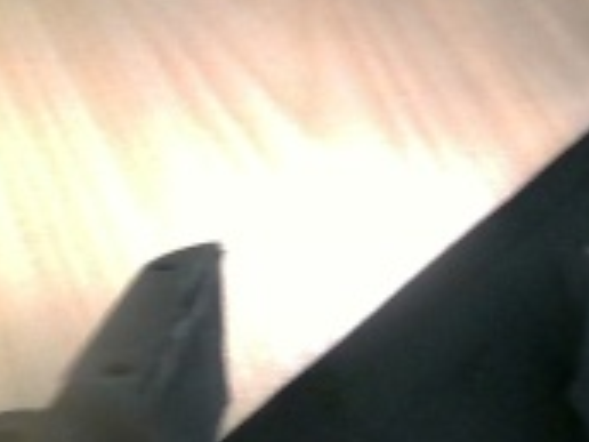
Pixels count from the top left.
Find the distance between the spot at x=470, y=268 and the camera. Its depth is about 10.2 cm.
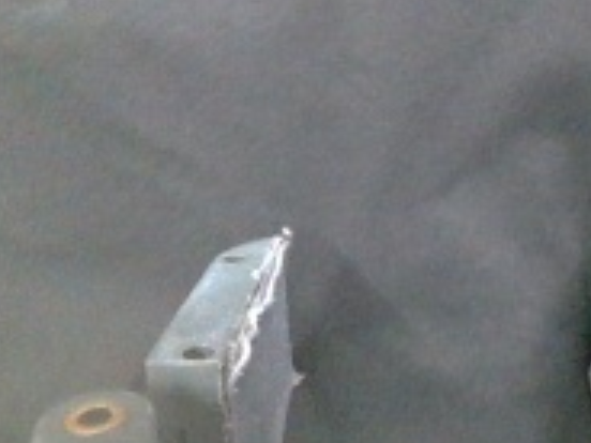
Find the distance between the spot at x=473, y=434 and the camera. Its depth is about 11.4 cm.
